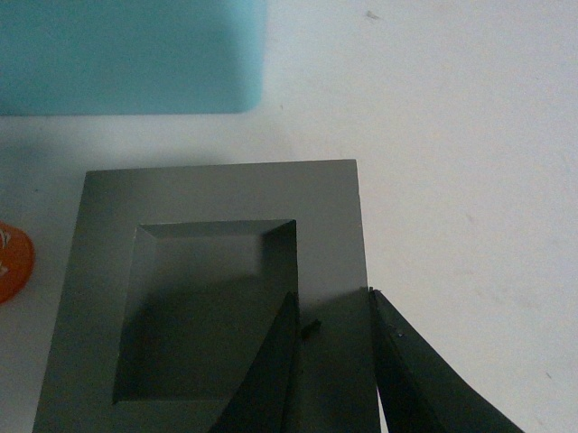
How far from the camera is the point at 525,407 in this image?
0.542 feet

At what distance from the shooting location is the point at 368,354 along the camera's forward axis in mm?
89

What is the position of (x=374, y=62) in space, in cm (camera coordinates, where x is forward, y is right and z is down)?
(23.5, 5.6, -10.4)

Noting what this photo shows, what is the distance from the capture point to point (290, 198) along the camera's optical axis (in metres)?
0.105

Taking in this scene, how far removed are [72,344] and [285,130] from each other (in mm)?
164

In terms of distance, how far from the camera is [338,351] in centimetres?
8.9

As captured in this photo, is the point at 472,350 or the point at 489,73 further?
the point at 489,73

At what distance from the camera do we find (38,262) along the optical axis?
202mm

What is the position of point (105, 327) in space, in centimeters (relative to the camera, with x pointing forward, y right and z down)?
(9.5, -4.9, 2.9)

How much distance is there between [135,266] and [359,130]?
0.524 ft

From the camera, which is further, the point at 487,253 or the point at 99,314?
the point at 487,253

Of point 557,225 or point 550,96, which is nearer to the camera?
point 557,225

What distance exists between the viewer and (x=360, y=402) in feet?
0.277

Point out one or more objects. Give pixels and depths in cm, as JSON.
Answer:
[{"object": "square-recess cube", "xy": [218, 193], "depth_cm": 10.7}]

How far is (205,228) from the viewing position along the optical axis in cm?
10.8

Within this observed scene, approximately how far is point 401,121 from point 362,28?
0.079 meters

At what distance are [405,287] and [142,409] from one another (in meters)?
0.138

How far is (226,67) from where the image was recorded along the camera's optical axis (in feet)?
0.567
